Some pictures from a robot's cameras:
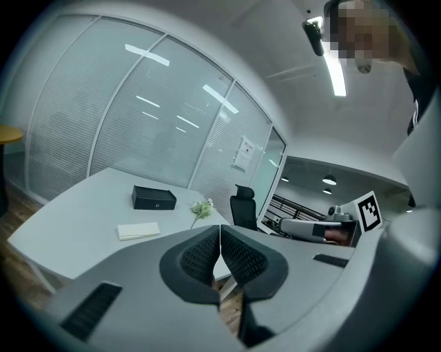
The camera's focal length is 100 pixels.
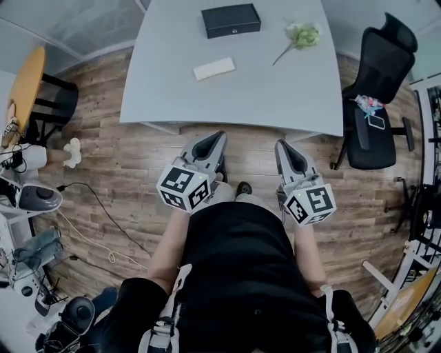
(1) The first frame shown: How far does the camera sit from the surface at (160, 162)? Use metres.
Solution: The depth is 1.05m.
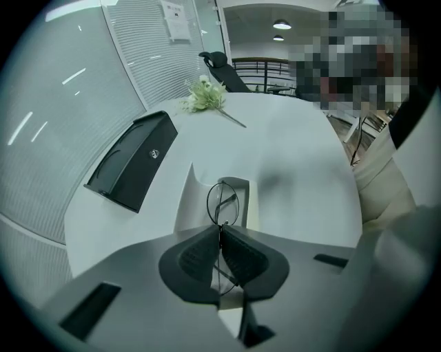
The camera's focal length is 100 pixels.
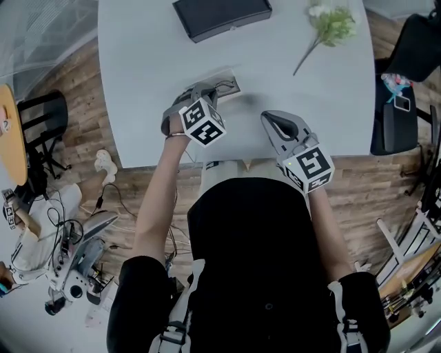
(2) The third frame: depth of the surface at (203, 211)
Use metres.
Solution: I'd estimate 0.16m.
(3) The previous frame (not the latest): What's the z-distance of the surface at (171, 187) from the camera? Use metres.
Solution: I'd estimate 0.19m.
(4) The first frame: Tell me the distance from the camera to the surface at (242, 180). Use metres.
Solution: I'd estimate 1.88m.
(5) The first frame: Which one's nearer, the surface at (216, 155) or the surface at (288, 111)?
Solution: The surface at (216, 155) is nearer the lens.
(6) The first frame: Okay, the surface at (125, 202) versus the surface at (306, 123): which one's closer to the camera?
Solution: The surface at (125, 202) is closest.
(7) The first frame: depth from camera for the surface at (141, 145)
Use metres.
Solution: Roughly 0.90m from the viewpoint.
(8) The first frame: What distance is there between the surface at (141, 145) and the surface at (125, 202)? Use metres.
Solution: Roughly 0.70m.
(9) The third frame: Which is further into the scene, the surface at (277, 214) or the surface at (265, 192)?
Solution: That would be the surface at (265, 192).
